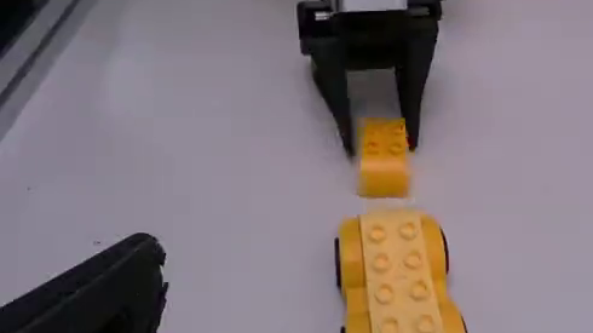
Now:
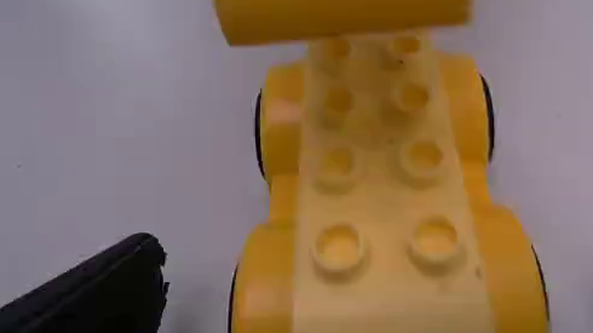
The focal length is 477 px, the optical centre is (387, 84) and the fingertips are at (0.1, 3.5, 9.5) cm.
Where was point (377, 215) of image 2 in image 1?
[403, 313]
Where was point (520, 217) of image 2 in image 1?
[460, 309]
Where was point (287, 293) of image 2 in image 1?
out of view
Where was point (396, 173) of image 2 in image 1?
[408, 295]
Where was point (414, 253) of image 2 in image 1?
[418, 329]
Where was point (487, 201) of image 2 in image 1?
[445, 300]
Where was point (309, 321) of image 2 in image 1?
out of view
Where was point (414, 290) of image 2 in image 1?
out of view
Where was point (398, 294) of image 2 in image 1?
out of view
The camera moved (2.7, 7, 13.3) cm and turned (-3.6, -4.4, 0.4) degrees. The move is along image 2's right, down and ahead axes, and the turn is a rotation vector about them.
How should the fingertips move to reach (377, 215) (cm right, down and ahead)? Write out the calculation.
Match in image 1: (403, 313)
Lens distortion: small
Corrected for the turn = (403, 313) rotated by (3.6, 4.4, -0.4) degrees = (440, 278)
Parallax in x = 440 − 377 = 63 px
Pixels from centre = 440 − 387 = 53 px
Depth = (focal length × move right − pixels from centre × move ahead) ÷ parallax = (477 × 2.7 − 53 × 13.3) ÷ 63 = (1287.9 − 704.9) ÷ 63 = 583 ÷ 63 = 9.3 cm
Right of the camera = (x − centre x) × depth ÷ focal length = (377 − 387) × 9.3 ÷ 477 = -0.2 cm
Down from the camera = (y − centre y) × depth ÷ focal length = (215 − 84) × 9.3 ÷ 477 = 2.6 cm
Offset = (right, down, depth) − fingertips = (-0.2, 2.6, 9.3) − (0.1, 3.5, 9.5) = (-0.3, -0.9, -0.2) cm
Between the fingers? yes
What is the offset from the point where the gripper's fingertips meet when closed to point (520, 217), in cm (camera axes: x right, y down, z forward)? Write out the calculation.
Match in image 1: (460, 309)
Lens distortion: small
Corrected for the turn = (460, 309) rotated by (3.6, 4.4, -0.4) degrees = (497, 276)
Parallax in y = 276 − 217 = 59 px
Pixels from centre = 276 − 84 = 192 px
Depth = (focal length × move down − pixels from centre × move ahead) ÷ parallax = (477 × 7 − 192 × 13.3) ÷ 59 = (3339 − 2553.6) ÷ 59 = 785.4 ÷ 59 = 13.3 cm
Right of the camera = (x − centre x) × depth ÷ focal length = (520 − 387) × 13.3 ÷ 477 = 3.7 cm
Down from the camera = (y − centre y) × depth ÷ focal length = (217 − 84) × 13.3 ÷ 477 = 3.7 cm
Offset = (right, down, depth) − fingertips = (3.7, 3.7, 13.3) − (0.1, 3.5, 9.5) = (3.6, 0.2, 3.8) cm
Between the fingers? no
